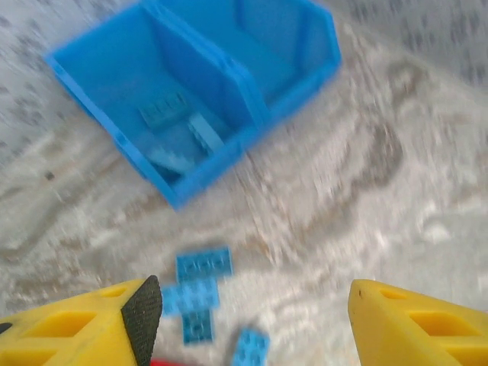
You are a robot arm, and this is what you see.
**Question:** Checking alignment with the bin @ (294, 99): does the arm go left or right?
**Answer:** right

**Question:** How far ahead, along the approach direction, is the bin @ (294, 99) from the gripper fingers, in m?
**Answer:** 0.338

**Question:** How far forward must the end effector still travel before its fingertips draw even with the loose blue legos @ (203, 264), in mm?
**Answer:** 202

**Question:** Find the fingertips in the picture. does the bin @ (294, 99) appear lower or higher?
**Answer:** higher

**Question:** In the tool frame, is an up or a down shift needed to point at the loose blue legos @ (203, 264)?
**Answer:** down

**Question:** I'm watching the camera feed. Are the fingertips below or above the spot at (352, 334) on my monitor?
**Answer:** above

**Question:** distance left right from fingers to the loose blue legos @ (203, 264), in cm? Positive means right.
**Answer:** -5.5

